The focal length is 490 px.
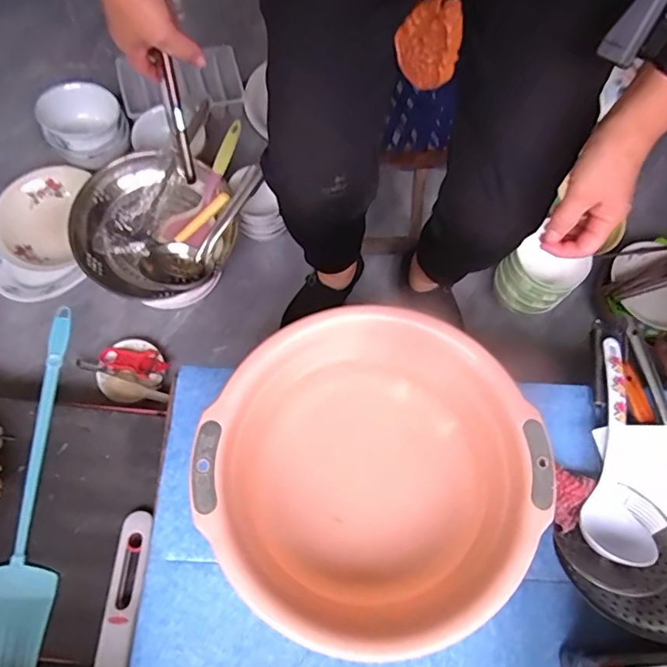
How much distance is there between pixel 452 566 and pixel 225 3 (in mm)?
1477

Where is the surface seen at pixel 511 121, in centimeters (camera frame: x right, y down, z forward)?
(17.7, -20.9, 50.5)

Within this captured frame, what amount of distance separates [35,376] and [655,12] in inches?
39.70

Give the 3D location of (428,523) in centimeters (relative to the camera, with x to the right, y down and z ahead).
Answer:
(10.9, 21.8, 54.7)

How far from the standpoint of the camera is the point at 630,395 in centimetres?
59.3

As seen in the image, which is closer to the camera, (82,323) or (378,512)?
(378,512)

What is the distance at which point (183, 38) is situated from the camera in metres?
0.474

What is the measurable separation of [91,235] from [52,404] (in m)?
0.306

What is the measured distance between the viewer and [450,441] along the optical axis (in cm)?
59.5

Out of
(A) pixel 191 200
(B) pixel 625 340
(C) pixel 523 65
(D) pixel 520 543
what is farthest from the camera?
(A) pixel 191 200

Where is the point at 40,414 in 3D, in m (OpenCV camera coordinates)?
(-0.456, 0.127, 0.769)

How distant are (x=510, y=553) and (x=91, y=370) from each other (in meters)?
0.772

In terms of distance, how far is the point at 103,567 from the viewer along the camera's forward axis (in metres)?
0.678

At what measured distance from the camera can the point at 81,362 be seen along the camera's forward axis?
2.971ft

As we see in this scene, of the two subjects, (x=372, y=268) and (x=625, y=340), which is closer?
(x=625, y=340)

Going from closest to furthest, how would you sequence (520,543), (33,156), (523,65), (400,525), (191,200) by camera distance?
1. (520,543)
2. (523,65)
3. (400,525)
4. (191,200)
5. (33,156)

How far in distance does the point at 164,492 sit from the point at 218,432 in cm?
15.0

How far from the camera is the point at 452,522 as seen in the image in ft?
1.780

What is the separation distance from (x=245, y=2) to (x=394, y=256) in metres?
0.902

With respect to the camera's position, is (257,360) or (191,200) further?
(191,200)

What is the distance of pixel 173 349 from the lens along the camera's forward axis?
3.059ft

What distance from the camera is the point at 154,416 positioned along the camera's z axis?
0.778 m

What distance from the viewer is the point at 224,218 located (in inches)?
35.45
